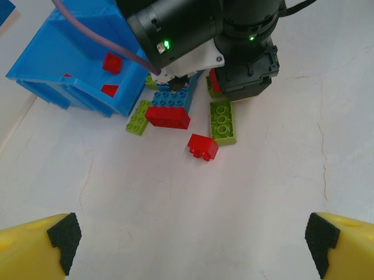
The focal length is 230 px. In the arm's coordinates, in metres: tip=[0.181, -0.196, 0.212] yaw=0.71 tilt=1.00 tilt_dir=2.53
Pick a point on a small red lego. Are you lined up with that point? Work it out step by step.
Small red lego: pixel (203, 146)
Going straight down, the gripper lands at: (257, 249)
Gap right in the picture ≈ -0.046 m
Gap up in the picture ≈ 0.121 m
Picture right, in the arm's axes = (cos(yaw), sin(yaw)) = (cos(0.71), sin(0.71)) = (0.758, 0.652)
Picture up, in the arm's axes = (-sin(yaw), cos(yaw)) = (-0.652, 0.758)
Move = gap right × picture right + gap up × picture up = -0.046 × (0.758, 0.652) + 0.121 × (-0.652, 0.758) = (-0.114, 0.062) m
Goal = tip + move = (0.181, -0.196) + (-0.114, 0.062) = (0.067, -0.134) m
Distance to move = √((-0.114)² + 0.062²) = 0.130 m
Lined up (within 0.02 m)? 0.130 ≥ 0.02, so no
